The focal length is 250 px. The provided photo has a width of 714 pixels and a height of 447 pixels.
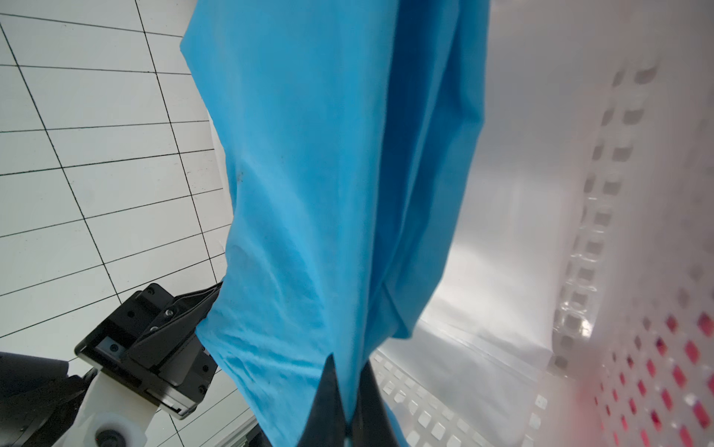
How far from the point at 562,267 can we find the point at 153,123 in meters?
0.64

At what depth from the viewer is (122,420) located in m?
0.18

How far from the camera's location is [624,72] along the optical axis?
0.12 meters

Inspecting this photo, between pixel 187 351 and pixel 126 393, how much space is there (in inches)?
1.73

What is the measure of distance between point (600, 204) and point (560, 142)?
0.122 ft

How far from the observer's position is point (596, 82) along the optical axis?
124 millimetres

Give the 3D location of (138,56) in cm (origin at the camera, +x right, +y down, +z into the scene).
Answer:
(-38.3, -28.4, 45.1)

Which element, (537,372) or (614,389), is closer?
(614,389)

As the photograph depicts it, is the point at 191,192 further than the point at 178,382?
Yes

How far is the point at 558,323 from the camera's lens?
0.532 feet

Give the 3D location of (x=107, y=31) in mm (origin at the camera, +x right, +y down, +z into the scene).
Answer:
(-410, -304, 421)

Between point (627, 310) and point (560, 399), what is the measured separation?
0.08 metres

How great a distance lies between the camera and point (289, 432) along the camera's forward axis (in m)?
0.13

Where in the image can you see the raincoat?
(340,186)

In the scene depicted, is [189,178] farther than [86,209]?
Yes

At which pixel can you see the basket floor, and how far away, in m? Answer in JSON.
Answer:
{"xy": [502, 240], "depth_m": 0.175}

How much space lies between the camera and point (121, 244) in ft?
1.56

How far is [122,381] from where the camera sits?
0.19 m

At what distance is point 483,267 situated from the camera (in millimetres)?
189
